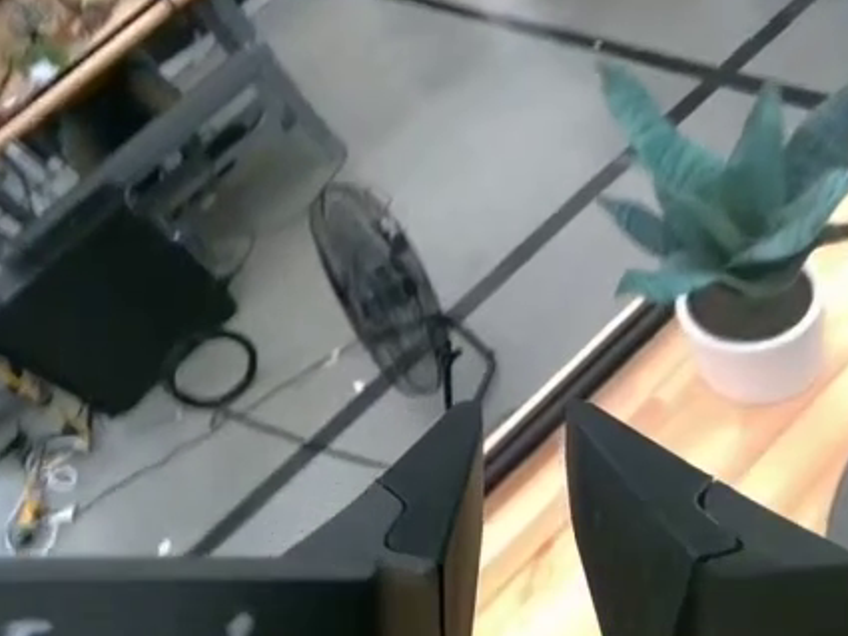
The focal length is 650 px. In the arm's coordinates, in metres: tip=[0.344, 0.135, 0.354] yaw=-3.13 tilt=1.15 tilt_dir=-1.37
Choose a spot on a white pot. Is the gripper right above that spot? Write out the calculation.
White pot: at (757, 373)
Spot straight below the gripper: below the picture
Error right in the picture ≈ 0.077 m
Error up in the picture ≈ 0.216 m
Picture right, in the arm's axes = (cos(yaw), sin(yaw)) = (cos(-3.13), sin(-3.13)) = (-1.000, -0.012)
Picture up, in the arm's axes = (-sin(yaw), cos(yaw)) = (0.012, -1.000)
Move = error right × picture right + error up × picture up = 0.077 × (-1.000, -0.012) + 0.216 × (0.012, -1.000) = (-0.074, -0.217) m
Target = tip + move = (0.344, 0.135) + (-0.074, -0.217) = (0.270, -0.082) m
Length of the move = √((-0.074)² + (-0.217)²) = 0.229 m
Lined up (within 0.02 m)? 0.229 ≥ 0.02, so no
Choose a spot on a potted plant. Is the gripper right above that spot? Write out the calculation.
Potted plant: at (735, 230)
Spot straight below the gripper: below the picture
Error right in the picture ≈ 0.077 m
Error up in the picture ≈ 0.221 m
Picture right, in the arm's axes = (cos(yaw), sin(yaw)) = (cos(-3.13), sin(-3.13)) = (-1.000, -0.012)
Picture up, in the arm's axes = (-sin(yaw), cos(yaw)) = (0.012, -1.000)
Move = error right × picture right + error up × picture up = 0.077 × (-1.000, -0.012) + 0.221 × (0.012, -1.000) = (-0.074, -0.222) m
Target = tip + move = (0.344, 0.135) + (-0.074, -0.222) = (0.270, -0.087) m
Length of the move = √((-0.074)² + (-0.222)²) = 0.234 m
Lined up (within 0.02 m)? 0.234 ≥ 0.02, so no
